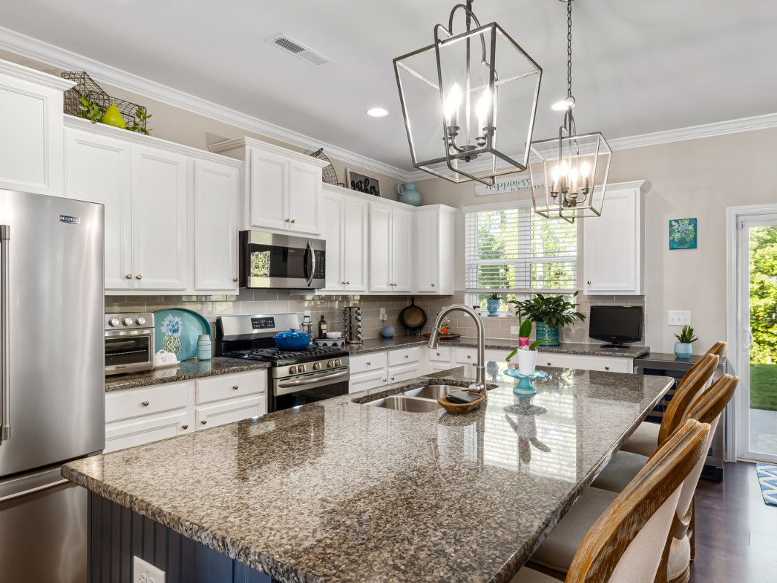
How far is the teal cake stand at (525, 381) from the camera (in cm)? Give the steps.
Opposite edges: (503, 372), (547, 375)
True size ≈ 19.6 cm
Apparent size = √((547 − 503)² + (375 − 372)²) = 44 px
Focal length ≈ 510 px
Depth = focal length × true size ÷ apparent size = 510 × 19.6 ÷ 44 = 227.2 cm
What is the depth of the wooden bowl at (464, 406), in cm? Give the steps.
Opposite edges: (437, 402), (485, 397)
True size ≈ 17.5 cm
Apparent size = √((485 − 437)² + (402 − 397)²) = 48 px
Depth = focal length × true size ÷ apparent size = 510 × 17.5 ÷ 48 = 185.9 cm
